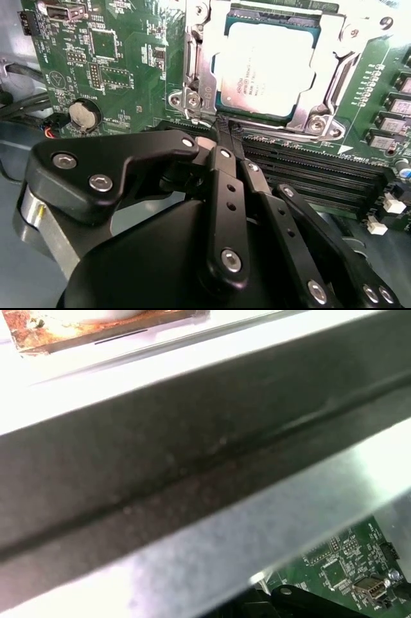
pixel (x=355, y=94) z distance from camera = 13 centimeters
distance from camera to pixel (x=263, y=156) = 16 centimeters
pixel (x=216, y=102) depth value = 14 centimeters
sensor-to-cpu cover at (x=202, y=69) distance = 13 centimeters
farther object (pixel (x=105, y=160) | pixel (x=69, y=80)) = pixel (x=69, y=80)
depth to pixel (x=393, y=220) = 14 centimeters
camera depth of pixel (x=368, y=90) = 13 centimeters
